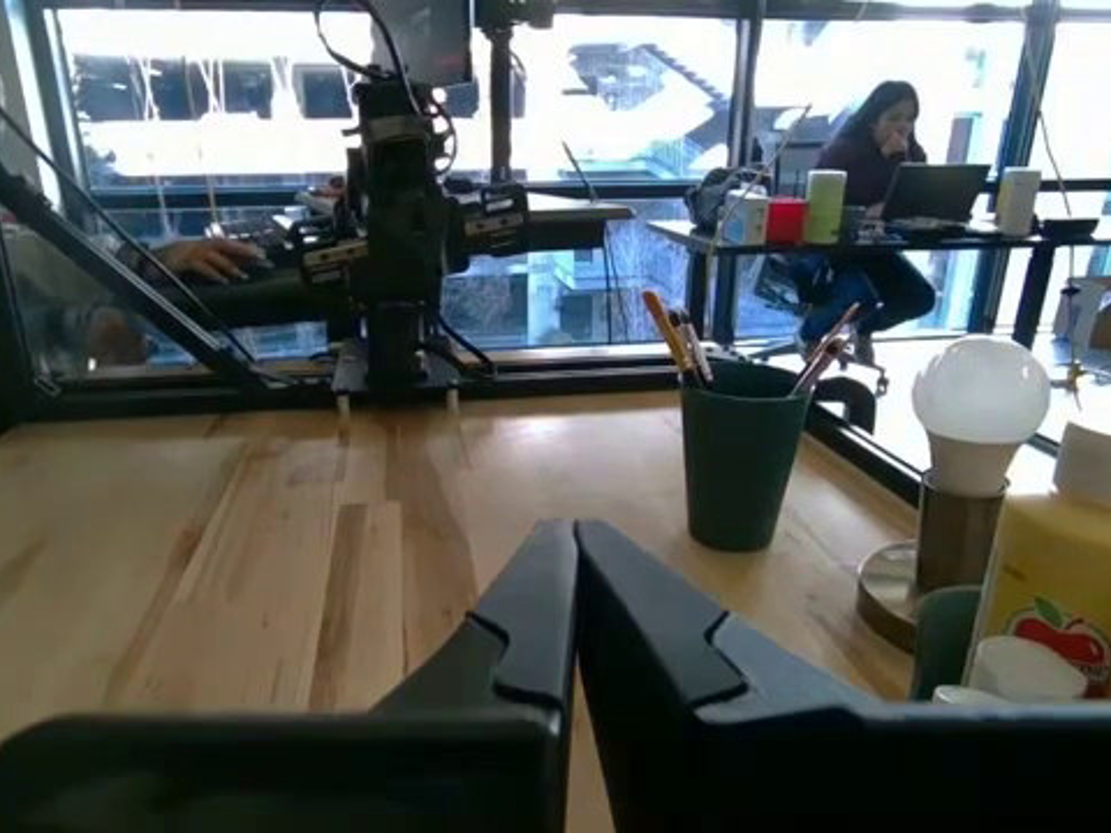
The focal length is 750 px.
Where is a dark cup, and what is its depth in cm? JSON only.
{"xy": [741, 417], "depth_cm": 43.6}
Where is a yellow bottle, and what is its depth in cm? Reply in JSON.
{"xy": [1095, 547], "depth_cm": 21.3}
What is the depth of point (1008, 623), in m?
0.237
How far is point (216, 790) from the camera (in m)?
0.035
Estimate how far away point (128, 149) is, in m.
3.339
